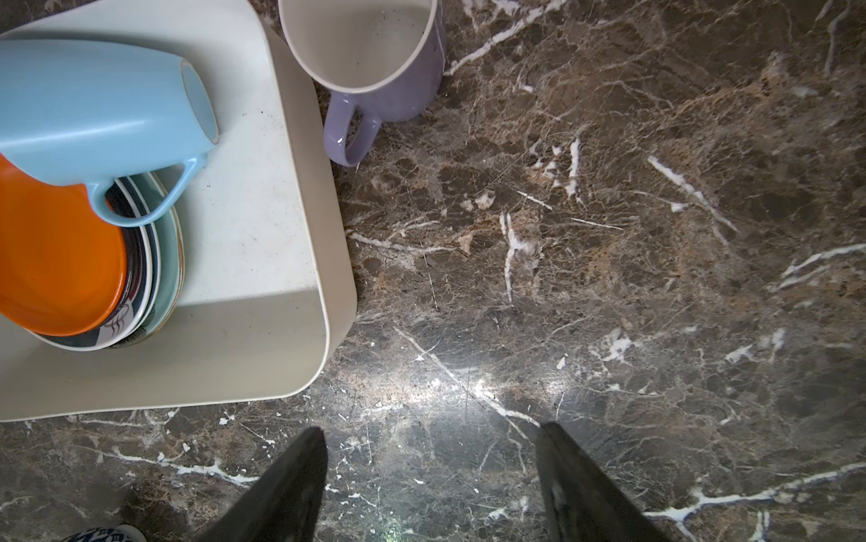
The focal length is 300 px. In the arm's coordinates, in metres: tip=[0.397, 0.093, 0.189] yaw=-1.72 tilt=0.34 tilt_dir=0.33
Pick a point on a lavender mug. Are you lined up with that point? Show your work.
Lavender mug: at (368, 48)
Spot straight below the gripper: (461, 295)
Offset right in the picture ≈ -0.076 m
Offset up in the picture ≈ 0.187 m
Picture right, in the arm's axes = (cos(yaw), sin(yaw)) = (cos(-1.72), sin(-1.72)) = (-0.149, -0.989)
Picture up, in the arm's axes = (-sin(yaw), cos(yaw)) = (0.989, -0.149)
Move = offset right × picture right + offset up × picture up = -0.076 × (-0.149, -0.989) + 0.187 × (0.989, -0.149) = (0.196, 0.047) m
Target = tip + move = (0.397, 0.093) + (0.196, 0.047) = (0.593, 0.140) m
Length of the move = √(0.196² + 0.047²) = 0.202 m
Lined up (within 0.02 m)? 0.202 ≥ 0.02, so no
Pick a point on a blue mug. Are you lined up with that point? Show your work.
Blue mug: at (106, 111)
Spot straight below the gripper: (461, 295)
Offset right in the picture ≈ -0.224 m
Offset up in the picture ≈ 0.126 m
Picture right, in the arm's axes = (cos(yaw), sin(yaw)) = (cos(-1.72), sin(-1.72)) = (-0.149, -0.989)
Picture up, in the arm's axes = (-sin(yaw), cos(yaw)) = (0.989, -0.149)
Move = offset right × picture right + offset up × picture up = -0.224 × (-0.149, -0.989) + 0.126 × (0.989, -0.149) = (0.158, 0.203) m
Target = tip + move = (0.397, 0.093) + (0.158, 0.203) = (0.555, 0.296) m
Length of the move = √(0.158² + 0.203²) = 0.257 m
Lined up (within 0.02 m)? 0.257 ≥ 0.02, so no
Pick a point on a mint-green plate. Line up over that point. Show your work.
Mint-green plate: at (149, 185)
Spot straight below the gripper: (461, 295)
Offset right in the picture ≈ -0.265 m
Offset up in the picture ≈ 0.089 m
Picture right, in the arm's axes = (cos(yaw), sin(yaw)) = (cos(-1.72), sin(-1.72)) = (-0.149, -0.989)
Picture up, in the arm's axes = (-sin(yaw), cos(yaw)) = (0.989, -0.149)
Move = offset right × picture right + offset up × picture up = -0.265 × (-0.149, -0.989) + 0.089 × (0.989, -0.149) = (0.128, 0.249) m
Target = tip + move = (0.397, 0.093) + (0.128, 0.249) = (0.525, 0.342) m
Length of the move = √(0.128² + 0.249²) = 0.280 m
Lined up to begin with (within 0.02 m)? 0.280 ≥ 0.02, so no
